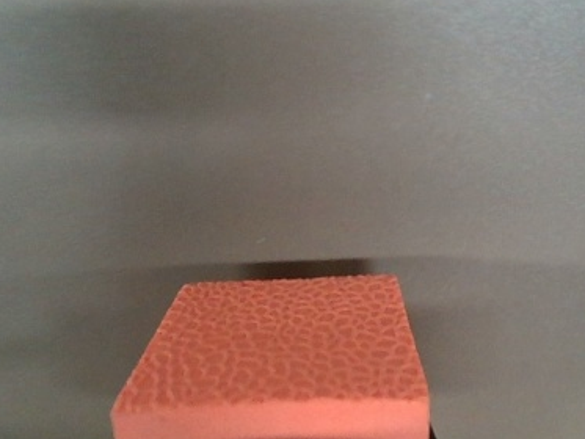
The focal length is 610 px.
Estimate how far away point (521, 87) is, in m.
0.166
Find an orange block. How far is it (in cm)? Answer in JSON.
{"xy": [272, 417], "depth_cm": 11.4}
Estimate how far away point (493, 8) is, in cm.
16.0
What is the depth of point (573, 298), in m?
0.187
